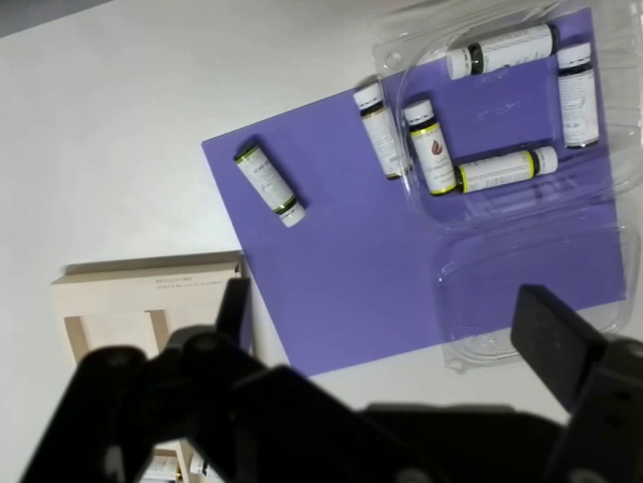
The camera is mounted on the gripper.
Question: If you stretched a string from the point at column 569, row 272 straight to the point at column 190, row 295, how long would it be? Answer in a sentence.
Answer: Between the point at column 569, row 272 and the point at column 190, row 295, the distance is 0.356 meters.

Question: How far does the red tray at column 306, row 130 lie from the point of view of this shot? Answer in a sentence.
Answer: I can't answer that: there isn't a red tray in the photo.

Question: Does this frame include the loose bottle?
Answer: Yes.

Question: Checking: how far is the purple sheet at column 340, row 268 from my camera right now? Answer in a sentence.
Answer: The distance between the lens and the purple sheet at column 340, row 268 is 0.477 meters.

